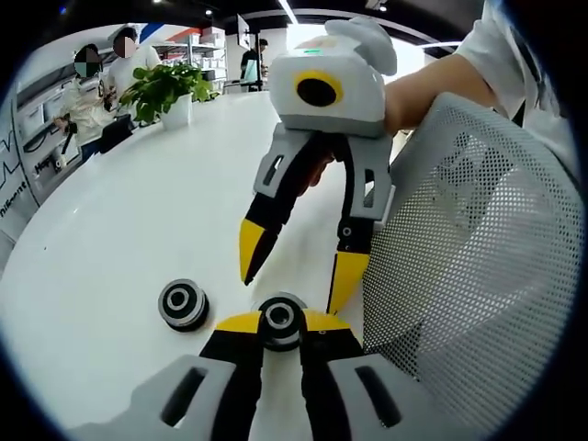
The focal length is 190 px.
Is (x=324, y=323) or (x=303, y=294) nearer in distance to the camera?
(x=324, y=323)

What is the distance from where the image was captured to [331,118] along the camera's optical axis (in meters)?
0.11

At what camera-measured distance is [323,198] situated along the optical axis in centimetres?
25.2

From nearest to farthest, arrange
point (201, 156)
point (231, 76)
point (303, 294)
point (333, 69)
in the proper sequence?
1. point (333, 69)
2. point (303, 294)
3. point (201, 156)
4. point (231, 76)

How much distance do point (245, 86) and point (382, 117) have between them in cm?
203.4

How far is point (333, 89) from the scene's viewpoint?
0.286 feet

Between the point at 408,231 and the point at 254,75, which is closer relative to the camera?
the point at 408,231

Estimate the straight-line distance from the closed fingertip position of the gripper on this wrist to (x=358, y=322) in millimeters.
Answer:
58

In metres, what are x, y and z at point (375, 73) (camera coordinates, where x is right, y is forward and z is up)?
(0.048, 0.079, 0.086)

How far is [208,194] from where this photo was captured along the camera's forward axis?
25.8cm

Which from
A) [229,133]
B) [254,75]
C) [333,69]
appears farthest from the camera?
[254,75]

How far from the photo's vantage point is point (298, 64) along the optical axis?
78 mm

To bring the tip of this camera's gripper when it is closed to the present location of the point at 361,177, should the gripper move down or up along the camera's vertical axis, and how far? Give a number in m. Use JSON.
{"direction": "up", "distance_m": 0.089}

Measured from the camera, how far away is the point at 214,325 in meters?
0.13

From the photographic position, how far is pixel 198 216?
22.4 cm

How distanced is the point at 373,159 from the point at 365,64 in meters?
0.06

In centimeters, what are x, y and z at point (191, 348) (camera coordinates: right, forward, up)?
(-7.7, 11.4, -9.7)

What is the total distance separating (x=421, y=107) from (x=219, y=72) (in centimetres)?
446.9

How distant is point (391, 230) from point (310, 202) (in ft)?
0.35

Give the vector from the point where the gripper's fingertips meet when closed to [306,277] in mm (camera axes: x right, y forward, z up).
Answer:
(10, 52, 11)

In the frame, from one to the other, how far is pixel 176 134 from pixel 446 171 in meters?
0.71

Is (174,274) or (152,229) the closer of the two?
(174,274)

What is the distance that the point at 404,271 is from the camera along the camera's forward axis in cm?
14.8

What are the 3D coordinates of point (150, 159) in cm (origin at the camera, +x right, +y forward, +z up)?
(-36.3, 38.4, 16.6)

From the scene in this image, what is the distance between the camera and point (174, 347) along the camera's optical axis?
111 millimetres

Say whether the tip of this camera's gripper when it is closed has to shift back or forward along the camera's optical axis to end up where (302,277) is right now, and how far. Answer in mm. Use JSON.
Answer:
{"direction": "forward", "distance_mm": 52}

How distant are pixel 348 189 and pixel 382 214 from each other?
1.12 inches
